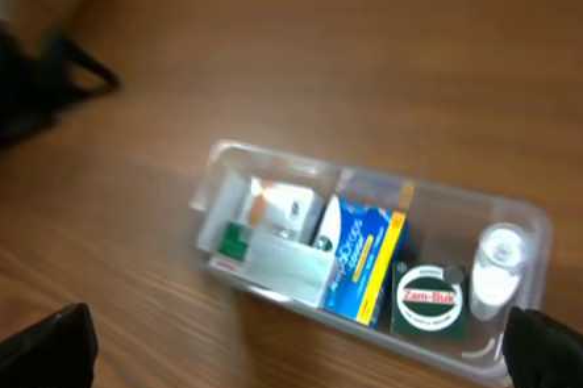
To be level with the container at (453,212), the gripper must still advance 30.5cm.
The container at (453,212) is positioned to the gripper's right.
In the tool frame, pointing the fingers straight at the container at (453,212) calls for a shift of 14.3cm to the right and 14.8cm down.
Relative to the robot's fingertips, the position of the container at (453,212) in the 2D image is higher.
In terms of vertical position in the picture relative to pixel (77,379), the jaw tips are further up.
